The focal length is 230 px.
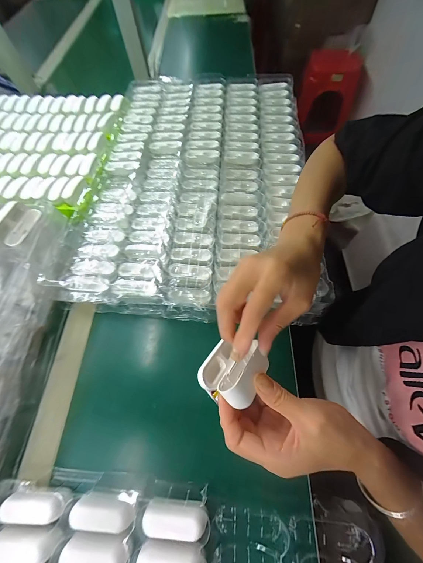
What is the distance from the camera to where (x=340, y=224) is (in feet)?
3.451

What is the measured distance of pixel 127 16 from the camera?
0.530 meters

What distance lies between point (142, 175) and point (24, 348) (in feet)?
1.136

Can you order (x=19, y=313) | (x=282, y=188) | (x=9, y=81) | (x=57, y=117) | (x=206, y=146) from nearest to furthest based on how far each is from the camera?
(x=19, y=313) < (x=282, y=188) < (x=206, y=146) < (x=57, y=117) < (x=9, y=81)

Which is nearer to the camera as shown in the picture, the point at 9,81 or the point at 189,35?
the point at 9,81

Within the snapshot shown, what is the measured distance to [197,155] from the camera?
1.457ft

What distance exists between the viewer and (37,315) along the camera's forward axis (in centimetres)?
32.8

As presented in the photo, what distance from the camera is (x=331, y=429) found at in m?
0.184

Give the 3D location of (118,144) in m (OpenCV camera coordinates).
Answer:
(-0.193, -0.285, 0.475)

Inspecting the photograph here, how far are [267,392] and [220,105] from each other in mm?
588

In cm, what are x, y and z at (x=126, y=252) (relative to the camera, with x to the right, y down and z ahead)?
(-13.4, -4.6, 36.2)

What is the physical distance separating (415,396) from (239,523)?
0.733 ft

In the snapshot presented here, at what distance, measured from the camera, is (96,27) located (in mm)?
1121

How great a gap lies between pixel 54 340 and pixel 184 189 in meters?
0.330

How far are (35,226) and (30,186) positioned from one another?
0.195 m

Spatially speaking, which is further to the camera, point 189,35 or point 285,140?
point 189,35

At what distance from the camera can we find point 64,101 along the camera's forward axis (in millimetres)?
587

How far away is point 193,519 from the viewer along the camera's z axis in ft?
0.742

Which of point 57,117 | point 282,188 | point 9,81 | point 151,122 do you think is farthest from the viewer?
point 9,81

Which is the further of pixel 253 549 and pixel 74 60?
pixel 74 60

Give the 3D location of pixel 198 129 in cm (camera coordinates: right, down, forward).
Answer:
(-2.8, -32.2, 48.4)

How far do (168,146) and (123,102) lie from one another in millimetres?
248

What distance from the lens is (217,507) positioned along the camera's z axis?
0.815 ft
